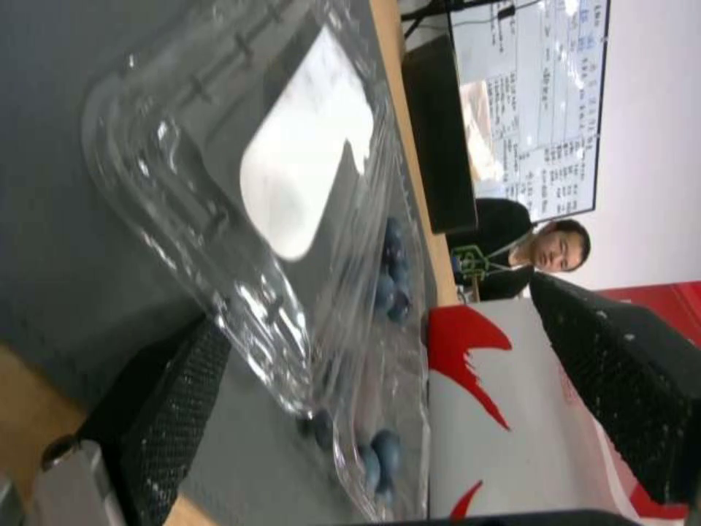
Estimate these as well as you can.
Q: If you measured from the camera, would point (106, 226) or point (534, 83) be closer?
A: point (106, 226)
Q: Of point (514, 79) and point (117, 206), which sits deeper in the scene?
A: point (514, 79)
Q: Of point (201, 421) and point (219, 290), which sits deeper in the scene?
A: point (219, 290)
